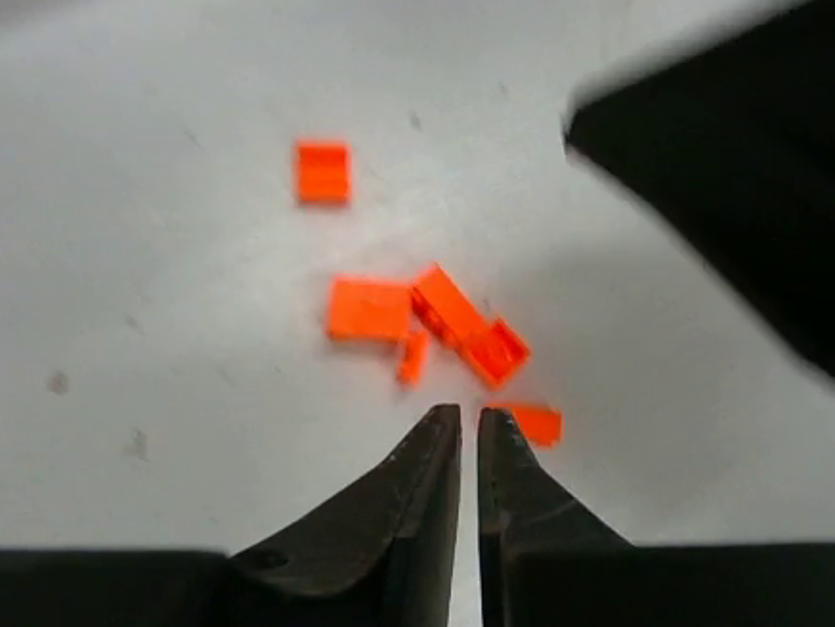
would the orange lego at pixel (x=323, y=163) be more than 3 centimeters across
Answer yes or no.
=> no
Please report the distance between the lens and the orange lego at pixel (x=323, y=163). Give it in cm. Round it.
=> Close to 23 centimeters.
